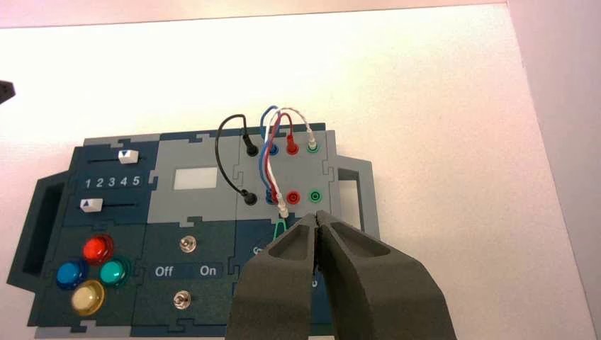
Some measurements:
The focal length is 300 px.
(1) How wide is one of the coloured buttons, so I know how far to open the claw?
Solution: Approx. 2.9 centimetres.
